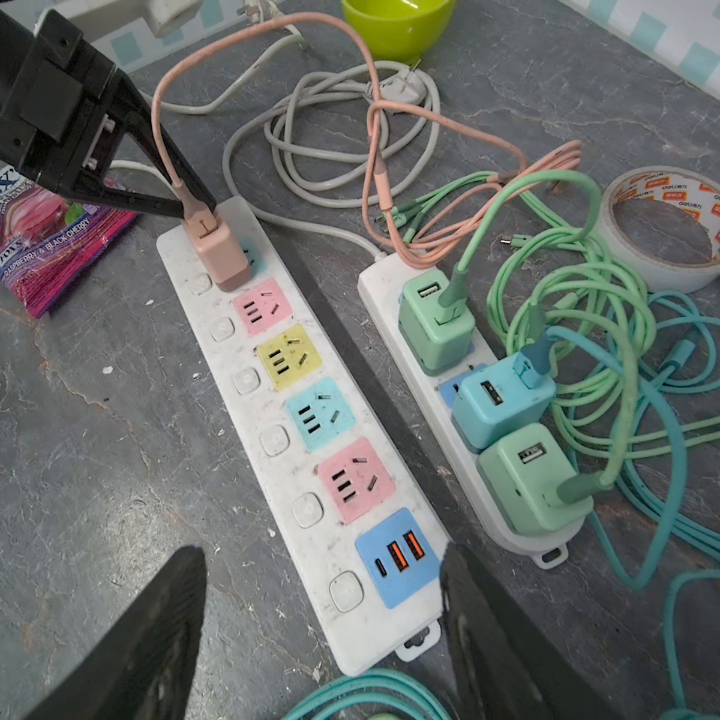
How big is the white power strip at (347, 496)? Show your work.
True size ≈ 31.4 cm
Opposite edges: (221, 203), (416, 656)
Apparent size = √((416 - 221)² + (656 - 203)²) = 493 px
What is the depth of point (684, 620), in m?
0.210
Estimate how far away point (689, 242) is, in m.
0.300
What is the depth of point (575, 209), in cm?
32.3
